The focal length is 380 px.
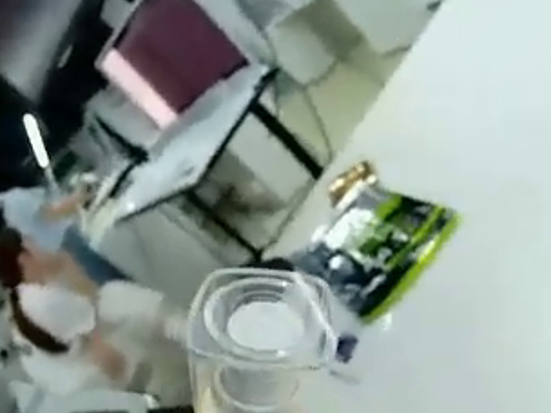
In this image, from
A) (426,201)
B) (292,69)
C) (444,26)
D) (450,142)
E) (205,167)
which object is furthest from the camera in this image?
(292,69)

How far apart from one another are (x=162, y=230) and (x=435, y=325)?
156.6 cm

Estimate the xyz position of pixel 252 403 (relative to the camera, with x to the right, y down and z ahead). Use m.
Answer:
(-0.004, 0.038, 0.067)

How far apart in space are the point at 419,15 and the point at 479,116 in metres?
2.405

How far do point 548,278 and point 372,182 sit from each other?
9.41 inches

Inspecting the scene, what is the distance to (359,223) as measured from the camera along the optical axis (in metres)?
0.377

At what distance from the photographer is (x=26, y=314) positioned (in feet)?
3.412

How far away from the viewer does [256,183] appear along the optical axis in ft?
6.727

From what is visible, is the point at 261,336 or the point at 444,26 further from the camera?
the point at 444,26

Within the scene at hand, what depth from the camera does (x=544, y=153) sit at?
265 mm

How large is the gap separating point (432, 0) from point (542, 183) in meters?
1.866

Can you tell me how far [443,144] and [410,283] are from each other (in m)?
0.172

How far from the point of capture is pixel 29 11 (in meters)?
0.557

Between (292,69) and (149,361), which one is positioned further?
(292,69)

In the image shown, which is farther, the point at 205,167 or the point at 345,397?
the point at 205,167

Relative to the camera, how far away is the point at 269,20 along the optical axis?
11.301 ft

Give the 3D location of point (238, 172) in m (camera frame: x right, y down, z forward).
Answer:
(-0.194, -0.179, 2.027)

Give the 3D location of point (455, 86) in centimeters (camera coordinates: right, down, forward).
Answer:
(22.8, -15.9, 43.5)

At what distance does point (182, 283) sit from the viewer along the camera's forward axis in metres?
1.724

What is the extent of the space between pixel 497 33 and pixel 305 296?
0.561 metres

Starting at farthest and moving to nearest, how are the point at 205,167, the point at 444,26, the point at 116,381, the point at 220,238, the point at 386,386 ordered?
1. the point at 220,238
2. the point at 116,381
3. the point at 444,26
4. the point at 205,167
5. the point at 386,386

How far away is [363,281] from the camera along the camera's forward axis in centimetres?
31.6

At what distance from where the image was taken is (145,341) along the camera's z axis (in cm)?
126.4
